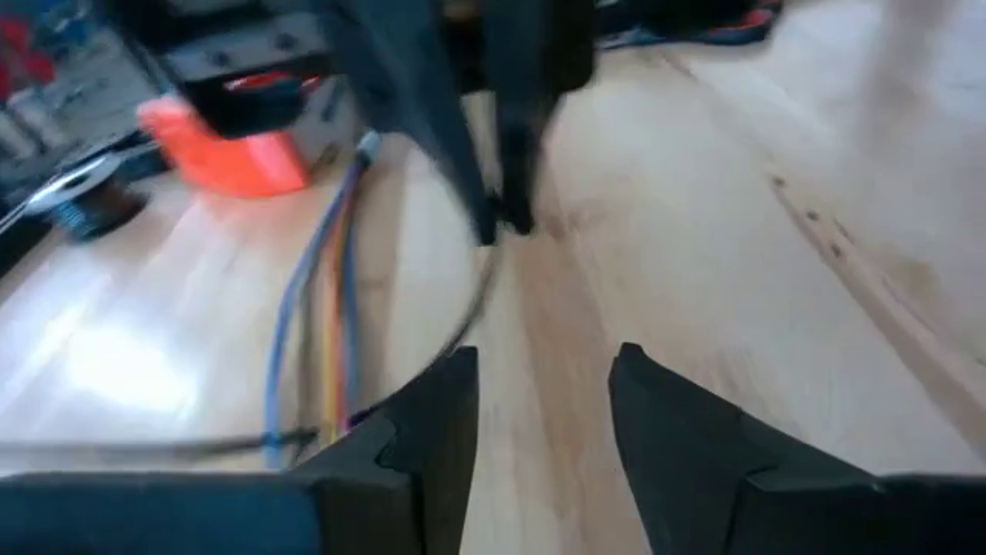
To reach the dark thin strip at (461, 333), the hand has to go left.
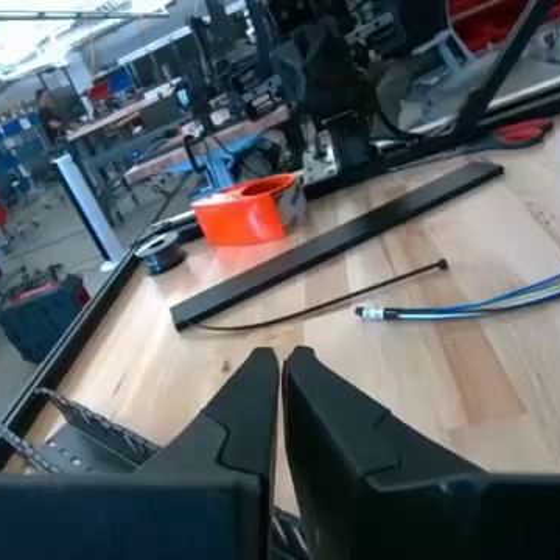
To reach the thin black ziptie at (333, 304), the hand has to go right.
